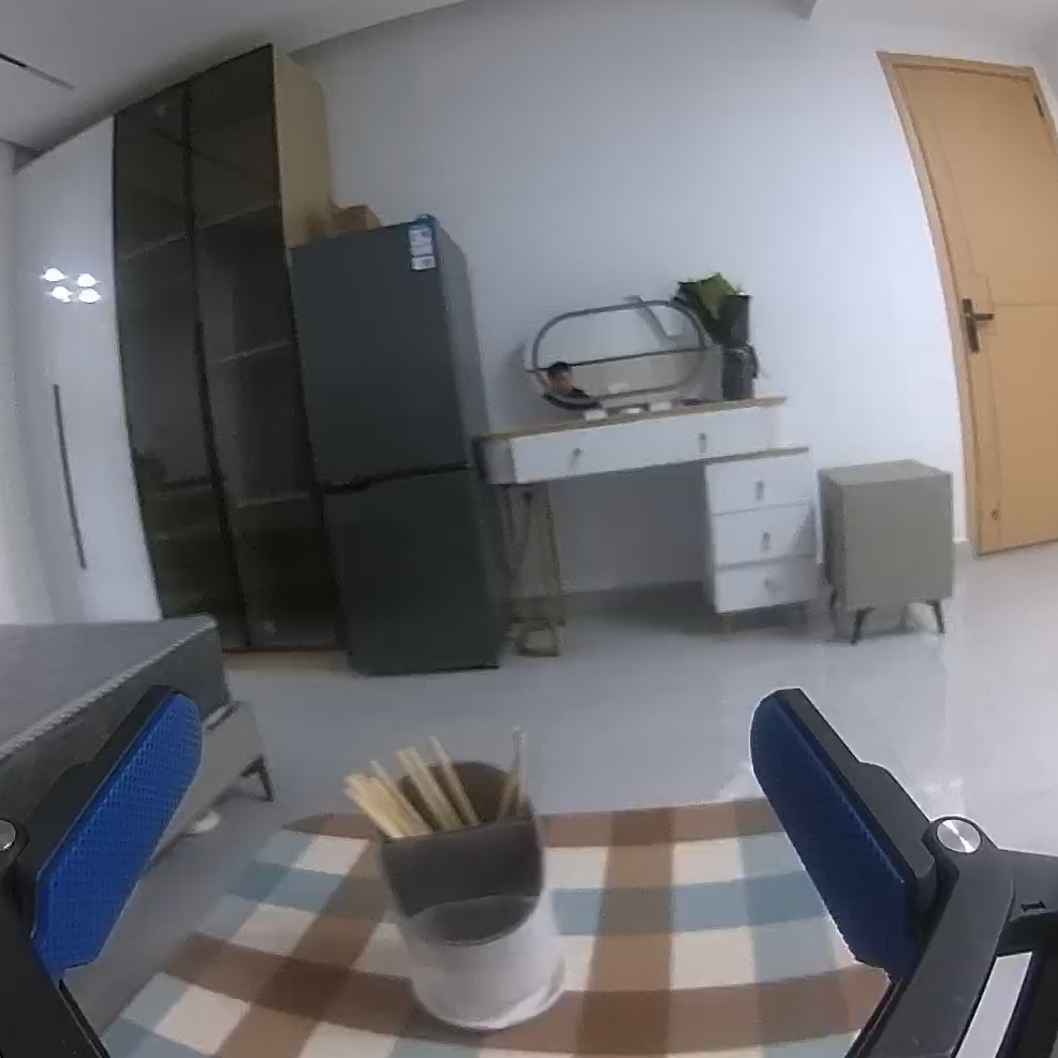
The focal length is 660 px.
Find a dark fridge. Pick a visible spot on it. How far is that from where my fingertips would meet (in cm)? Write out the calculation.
Where the fingertips would meet: at (485, 682), depth ≈ 12.9 cm
Dark fridge: at (394, 386), depth ≈ 194.4 cm
Ahead = object depth - fingertip depth = 194.4 - 12.9 = 181.5 cm
Right of the fingertips ≈ -25.5 cm
Down from the fingertips ≈ -37.5 cm
Straight-line distance = sqrt(ahead^2 + right^2 + down^2) = sqrt(181.5^2 + (-25.5)^2 + (-37.5)^2) = 187.1 cm
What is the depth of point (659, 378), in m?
2.281
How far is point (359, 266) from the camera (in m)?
1.921
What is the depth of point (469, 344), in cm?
220.9
